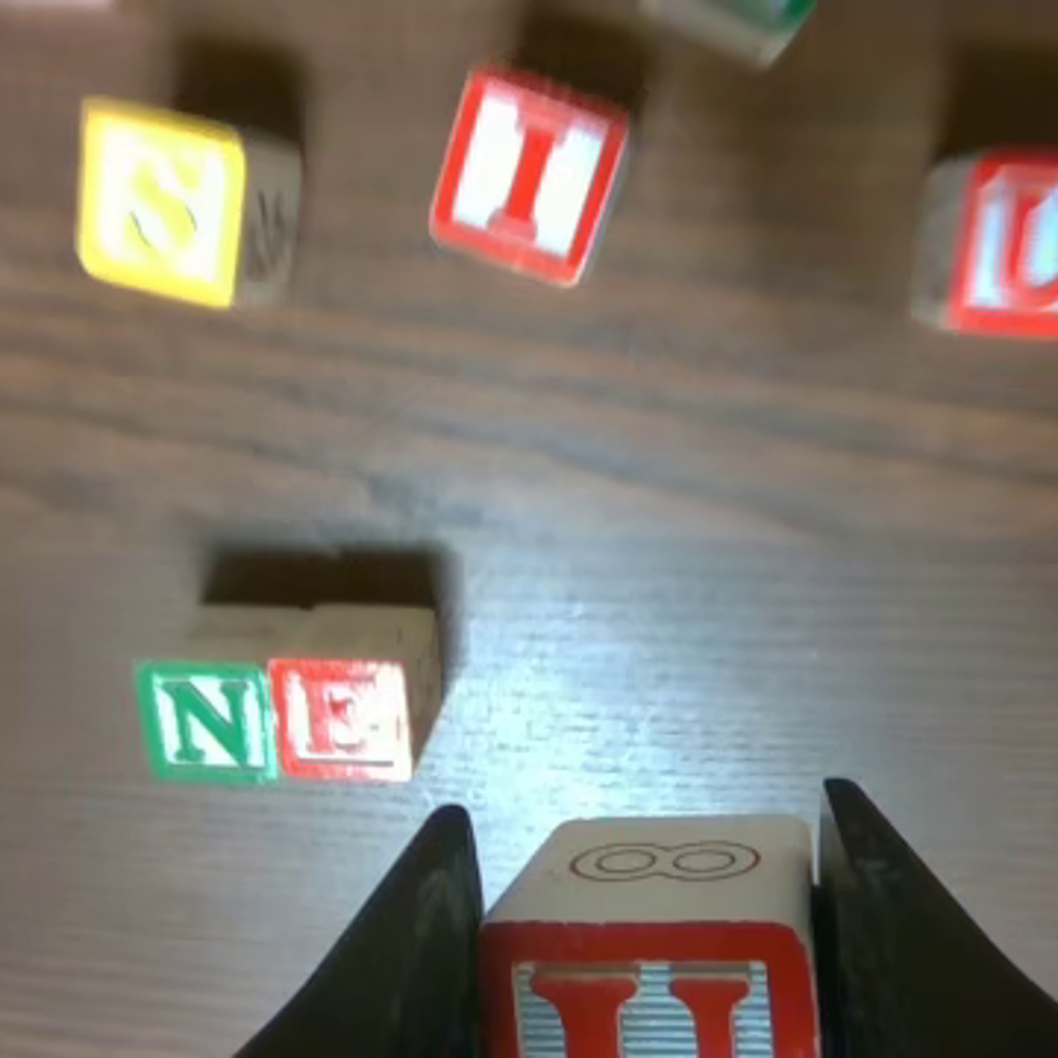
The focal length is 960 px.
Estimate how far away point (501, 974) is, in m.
0.078
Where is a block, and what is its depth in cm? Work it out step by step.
Location: (542, 142)
Endpoints: (499, 263), (557, 87)
Size in the image = sqrt((557 - 499)^2 + (263 - 87)^2) = 185 px
Physical size ≈ 3.2 cm
Distance from the camera = focal length * physical size / size in the image = 960 * 3.2 / 185 = 16.6 cm
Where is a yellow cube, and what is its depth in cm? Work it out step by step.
Location: (189, 180)
Endpoints: (165, 294), (200, 118)
Size in the image = sqrt((200 - 165)^2 + (294 - 118)^2) = 179 px
Physical size ≈ 3.3 cm
Distance from the camera = focal length * physical size / size in the image = 960 * 3.3 / 179 = 17.7 cm
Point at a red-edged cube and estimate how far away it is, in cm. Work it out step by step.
Location: (1030, 216)
Endpoints: (1019, 335), (1039, 154)
Size in the image = sqrt((1039 - 1019)^2 + (335 - 154)^2) = 182 px
Physical size ≈ 3.1 cm
Distance from the camera = focal length * physical size / size in the image = 960 * 3.1 / 182 = 16.4 cm
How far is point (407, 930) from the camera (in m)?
0.069
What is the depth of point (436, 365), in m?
0.213
